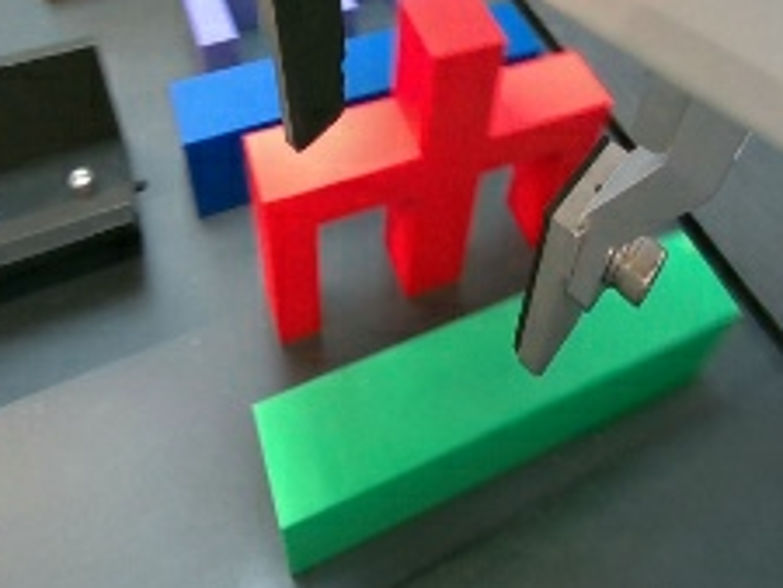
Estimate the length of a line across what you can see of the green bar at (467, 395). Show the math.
Physical span ≈ 19.7 cm
Opposite edges: (273, 491), (714, 275)
Span in pixels = √((714 - 273)² + (491 - 275)²) = 491 px
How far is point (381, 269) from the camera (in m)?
0.274
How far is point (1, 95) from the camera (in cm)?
25.8
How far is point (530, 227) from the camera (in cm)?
28.4
